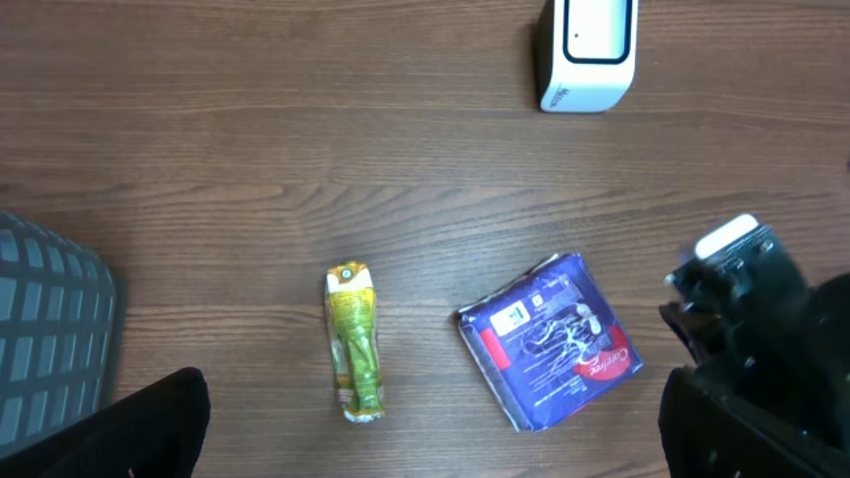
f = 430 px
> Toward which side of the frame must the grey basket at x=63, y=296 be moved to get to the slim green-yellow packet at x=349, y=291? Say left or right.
right
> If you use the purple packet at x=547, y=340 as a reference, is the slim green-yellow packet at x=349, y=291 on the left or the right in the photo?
left
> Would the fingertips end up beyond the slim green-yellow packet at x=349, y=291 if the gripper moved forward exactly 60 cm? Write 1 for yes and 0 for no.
1
